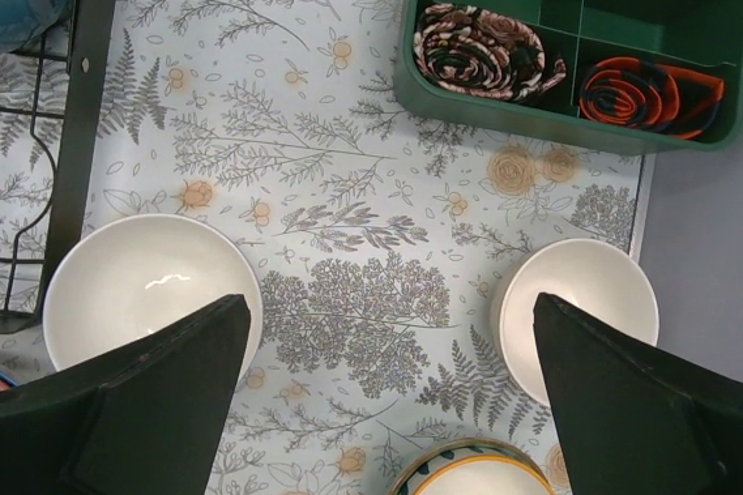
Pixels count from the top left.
hand lateral shift for the floral cloth at (627,90): 17.0 centimetres right.
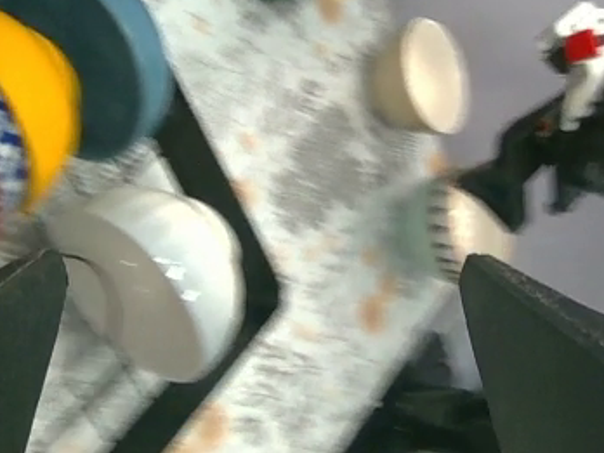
hand lateral shift for the white bowl at (151,261): 5.6 centimetres left.
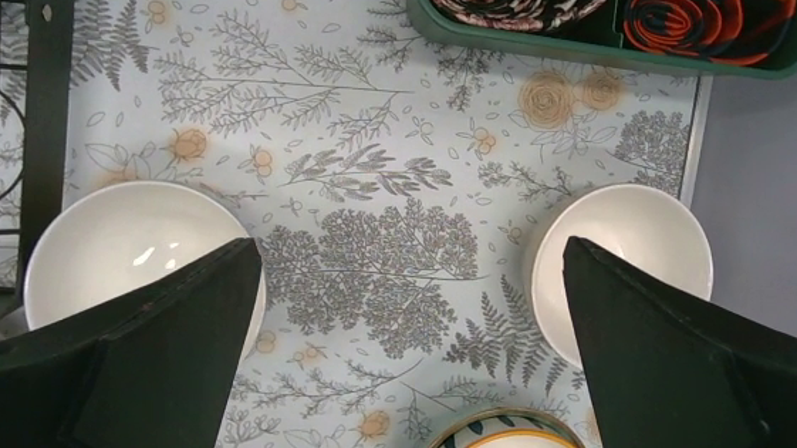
hand lateral shift for the white bowl at (132,232): 16.6 centimetres left.
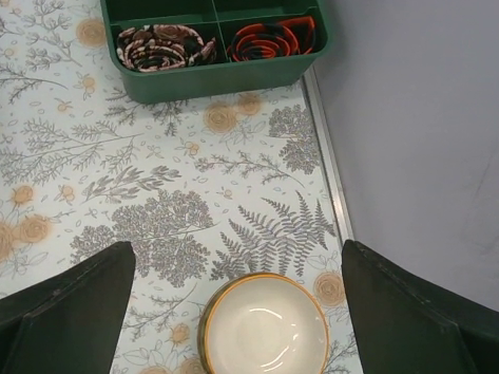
hand lateral shift for the glossy cream bowl at (263,330): 2.3 centimetres right.
